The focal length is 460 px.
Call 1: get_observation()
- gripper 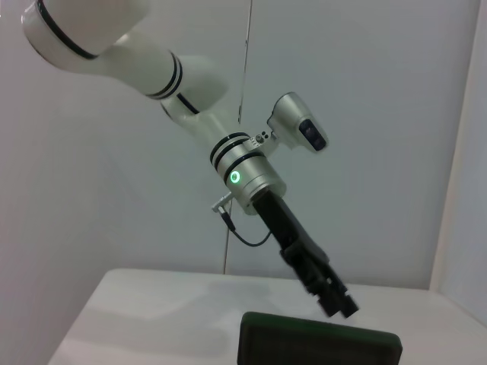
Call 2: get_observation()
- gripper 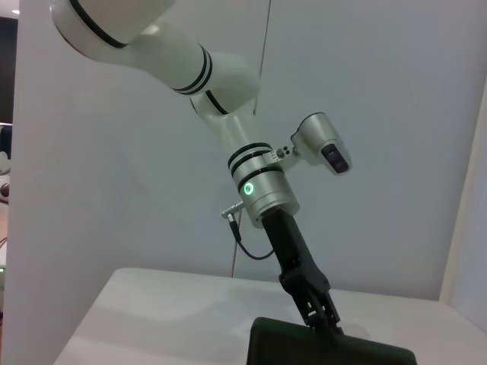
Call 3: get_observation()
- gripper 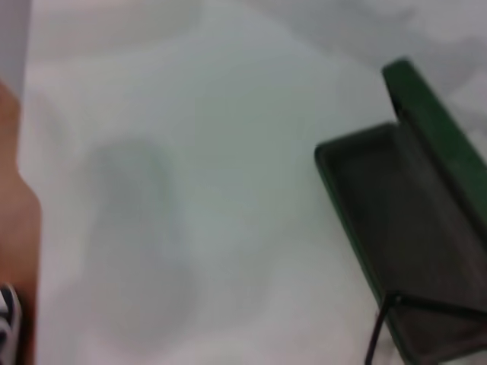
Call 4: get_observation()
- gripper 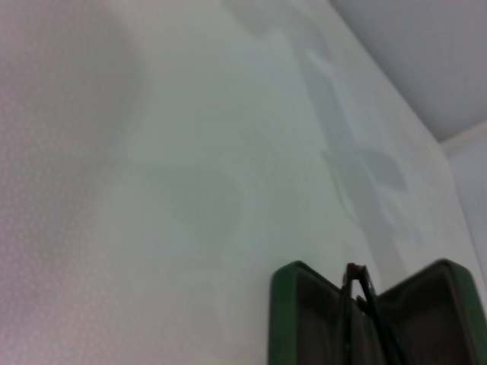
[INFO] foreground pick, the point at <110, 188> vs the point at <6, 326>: The point at <6, 326>
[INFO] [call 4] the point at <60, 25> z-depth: 18.7 cm
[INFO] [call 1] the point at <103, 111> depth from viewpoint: 65.5 cm
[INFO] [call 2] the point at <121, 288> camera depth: 60.7 cm
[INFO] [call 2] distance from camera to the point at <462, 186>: 73.2 cm
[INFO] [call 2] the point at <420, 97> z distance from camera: 70.3 cm
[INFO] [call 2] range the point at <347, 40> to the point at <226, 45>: 17.7 cm
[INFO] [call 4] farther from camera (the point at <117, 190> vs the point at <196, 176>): The point at <196, 176>
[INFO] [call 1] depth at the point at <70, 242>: 67.9 cm
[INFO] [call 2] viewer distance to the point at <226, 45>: 65.4 cm
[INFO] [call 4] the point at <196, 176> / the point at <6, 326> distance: 10.7 cm
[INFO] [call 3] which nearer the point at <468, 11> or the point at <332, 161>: The point at <332, 161>
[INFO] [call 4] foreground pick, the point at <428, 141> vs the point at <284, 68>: The point at <284, 68>
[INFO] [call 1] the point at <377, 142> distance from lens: 71.6 cm
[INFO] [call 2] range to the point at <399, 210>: 72.6 cm
